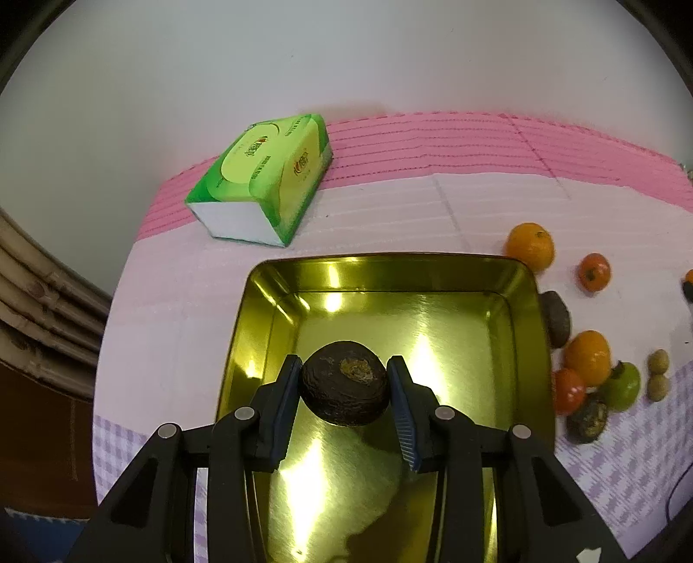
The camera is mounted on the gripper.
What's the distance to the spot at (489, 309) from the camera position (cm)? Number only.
16.9
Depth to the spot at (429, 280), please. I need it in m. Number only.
0.168
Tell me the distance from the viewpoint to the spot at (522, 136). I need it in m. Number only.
0.251
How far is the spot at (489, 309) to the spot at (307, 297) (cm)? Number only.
13.4
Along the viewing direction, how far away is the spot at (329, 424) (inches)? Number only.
6.2
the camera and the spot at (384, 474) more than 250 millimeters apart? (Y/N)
N
